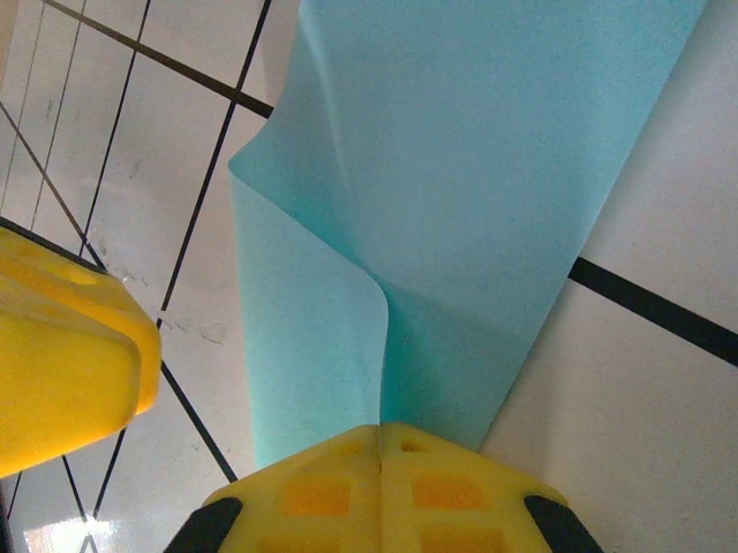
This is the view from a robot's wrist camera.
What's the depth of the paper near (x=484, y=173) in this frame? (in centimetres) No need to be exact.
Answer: 9cm
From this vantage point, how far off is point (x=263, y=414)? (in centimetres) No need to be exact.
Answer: 13cm
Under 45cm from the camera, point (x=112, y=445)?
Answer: Yes
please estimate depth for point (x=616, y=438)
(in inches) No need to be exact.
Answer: 3in
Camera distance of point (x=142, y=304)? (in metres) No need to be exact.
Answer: 0.18m
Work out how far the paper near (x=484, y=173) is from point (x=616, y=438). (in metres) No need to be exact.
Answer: 0.05m
